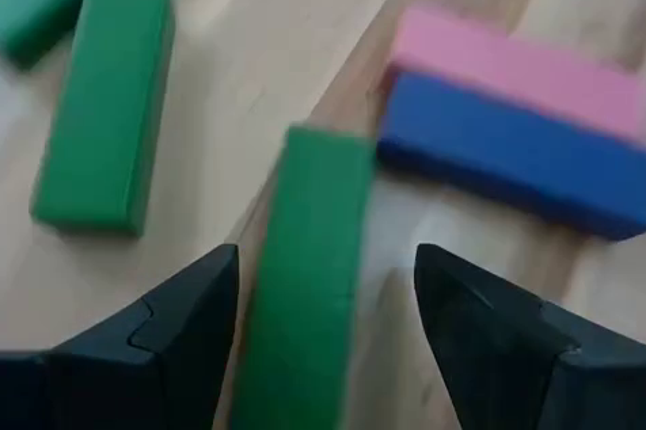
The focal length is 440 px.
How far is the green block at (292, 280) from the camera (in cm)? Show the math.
True size ≈ 2.3 cm
Opposite edges: (257, 276), (355, 289)
Apparent size = √((355 - 257)² + (289 - 276)²) = 99 px
Distance from the camera = focal length × true size / apparent size = 440 × 2.3 / 99 = 10.2 cm
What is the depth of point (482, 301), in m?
0.08
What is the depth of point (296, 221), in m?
0.11
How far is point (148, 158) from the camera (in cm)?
11.9
